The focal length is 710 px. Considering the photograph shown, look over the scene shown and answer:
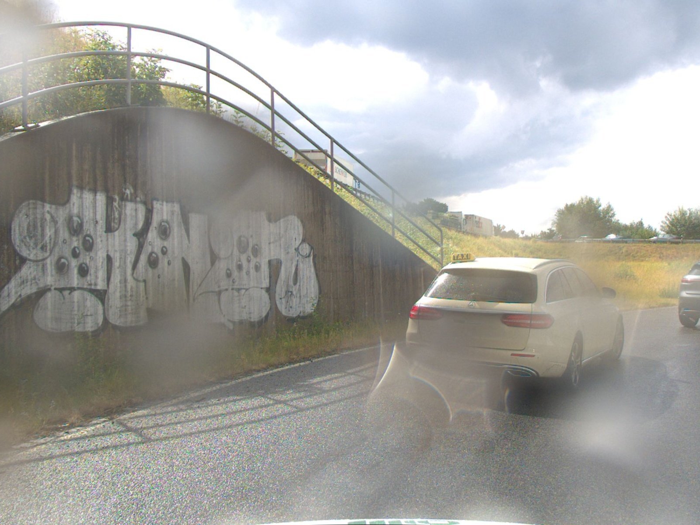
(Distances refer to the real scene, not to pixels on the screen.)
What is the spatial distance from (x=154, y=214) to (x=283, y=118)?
13.8 ft

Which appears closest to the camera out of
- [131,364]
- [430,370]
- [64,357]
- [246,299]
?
[430,370]

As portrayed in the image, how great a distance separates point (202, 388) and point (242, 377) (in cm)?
78

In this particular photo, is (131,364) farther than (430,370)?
Yes

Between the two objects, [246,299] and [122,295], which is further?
[246,299]

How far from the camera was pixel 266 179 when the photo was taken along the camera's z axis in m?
13.1

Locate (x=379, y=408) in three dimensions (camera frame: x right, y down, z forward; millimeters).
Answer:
(311, 1446, 7319)

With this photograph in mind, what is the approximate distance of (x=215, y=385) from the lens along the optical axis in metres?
8.19

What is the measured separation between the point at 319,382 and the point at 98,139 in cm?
455

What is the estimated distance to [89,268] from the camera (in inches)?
377

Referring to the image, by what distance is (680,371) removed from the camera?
9.43m

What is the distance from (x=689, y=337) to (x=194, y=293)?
9.28m

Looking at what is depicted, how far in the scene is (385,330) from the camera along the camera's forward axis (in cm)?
1316

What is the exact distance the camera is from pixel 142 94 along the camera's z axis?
37.2 feet

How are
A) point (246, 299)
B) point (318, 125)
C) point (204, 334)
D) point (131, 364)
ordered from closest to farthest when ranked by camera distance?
point (131, 364), point (204, 334), point (246, 299), point (318, 125)

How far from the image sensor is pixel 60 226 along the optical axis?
9147 millimetres

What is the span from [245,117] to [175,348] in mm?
5442

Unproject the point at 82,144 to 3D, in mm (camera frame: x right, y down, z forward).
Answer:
(-3573, -1502, 9534)

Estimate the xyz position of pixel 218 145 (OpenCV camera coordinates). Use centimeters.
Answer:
(-224, -191, 1208)

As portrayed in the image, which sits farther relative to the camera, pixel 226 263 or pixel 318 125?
pixel 318 125

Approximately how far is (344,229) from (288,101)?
2784 millimetres

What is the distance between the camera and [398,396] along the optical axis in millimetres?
7610

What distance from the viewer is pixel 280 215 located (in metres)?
13.4
